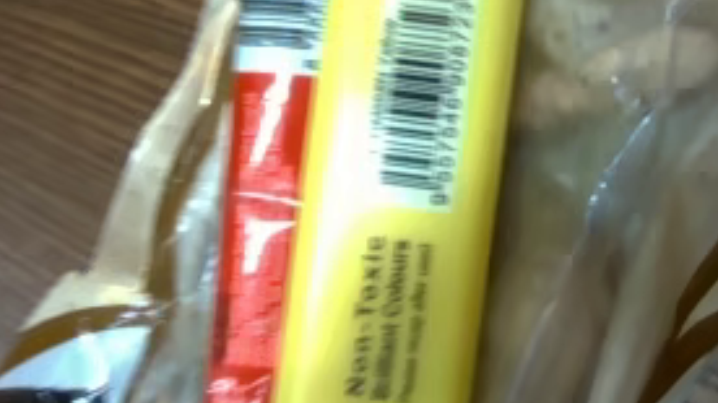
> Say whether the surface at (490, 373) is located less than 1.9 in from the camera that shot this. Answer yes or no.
no
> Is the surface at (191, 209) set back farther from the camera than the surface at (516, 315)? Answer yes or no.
yes
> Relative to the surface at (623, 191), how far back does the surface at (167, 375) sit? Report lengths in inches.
1.7 in
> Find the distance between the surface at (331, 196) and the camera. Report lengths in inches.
4.3 in
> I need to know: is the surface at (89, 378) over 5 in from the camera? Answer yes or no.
yes
